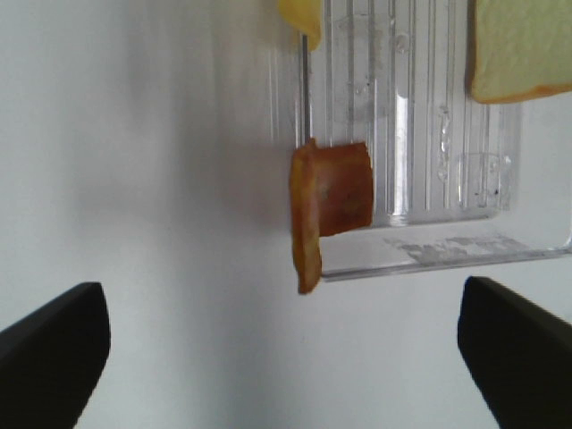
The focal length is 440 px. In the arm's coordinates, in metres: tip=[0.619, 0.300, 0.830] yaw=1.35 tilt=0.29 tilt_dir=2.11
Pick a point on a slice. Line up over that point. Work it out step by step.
Slice: pixel (523, 36)
Spot straight below the gripper: (238, 226)
Offset right in the picture ≈ 0.123 m
Offset up in the picture ≈ 0.090 m
Picture right, in the arm's axes = (cos(yaw), sin(yaw)) = (cos(1.35), sin(1.35)) = (0.219, 0.976)
Picture up, in the arm's axes = (-sin(yaw), cos(yaw)) = (-0.976, 0.219)
Move = offset right × picture right + offset up × picture up = 0.123 × (0.219, 0.976) + 0.090 × (-0.976, 0.219) = (-0.061, 0.140) m
Target = tip + move = (0.619, 0.300) + (-0.061, 0.140) = (0.558, 0.440) m
Length of the move = √((-0.061)² + 0.140²) = 0.153 m
Already lined up (within 0.02 m)? 0.153 ≥ 0.02, so no
